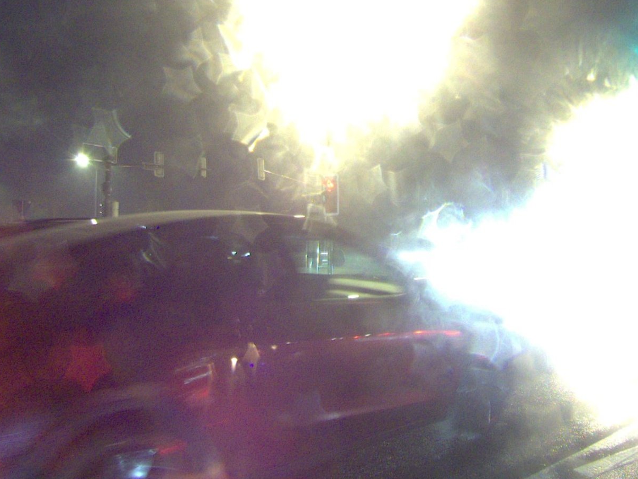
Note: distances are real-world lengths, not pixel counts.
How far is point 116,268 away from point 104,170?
25.4 m

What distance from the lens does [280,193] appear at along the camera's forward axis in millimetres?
50229

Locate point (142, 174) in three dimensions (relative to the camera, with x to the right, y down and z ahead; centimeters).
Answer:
(-2066, -733, 5944)

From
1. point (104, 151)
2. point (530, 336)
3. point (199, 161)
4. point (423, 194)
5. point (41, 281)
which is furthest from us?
point (423, 194)

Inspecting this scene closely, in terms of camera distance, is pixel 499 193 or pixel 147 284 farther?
pixel 499 193

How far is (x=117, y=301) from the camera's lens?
373cm

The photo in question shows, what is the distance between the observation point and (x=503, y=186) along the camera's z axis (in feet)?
148

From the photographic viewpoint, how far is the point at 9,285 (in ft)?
6.89

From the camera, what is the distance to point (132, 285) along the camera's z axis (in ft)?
12.3

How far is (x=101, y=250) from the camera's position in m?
2.15

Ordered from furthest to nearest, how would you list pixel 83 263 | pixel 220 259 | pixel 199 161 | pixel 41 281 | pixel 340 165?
pixel 199 161 > pixel 340 165 > pixel 220 259 > pixel 83 263 > pixel 41 281

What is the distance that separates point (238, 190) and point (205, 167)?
22.1 m

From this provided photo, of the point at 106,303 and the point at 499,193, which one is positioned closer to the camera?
the point at 106,303

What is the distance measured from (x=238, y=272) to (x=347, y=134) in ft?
50.5

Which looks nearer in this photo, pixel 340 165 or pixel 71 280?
pixel 71 280

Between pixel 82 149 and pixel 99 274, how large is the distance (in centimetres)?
2547

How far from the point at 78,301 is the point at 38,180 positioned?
246 ft

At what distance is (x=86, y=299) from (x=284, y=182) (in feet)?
151

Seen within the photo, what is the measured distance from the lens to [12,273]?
2.02 metres

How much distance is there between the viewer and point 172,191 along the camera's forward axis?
60545 mm

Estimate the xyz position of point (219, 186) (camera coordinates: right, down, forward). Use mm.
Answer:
(-10704, -5421, 54929)

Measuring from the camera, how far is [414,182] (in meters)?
50.2

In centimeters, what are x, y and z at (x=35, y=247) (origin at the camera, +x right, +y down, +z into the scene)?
(-120, 3, 214)
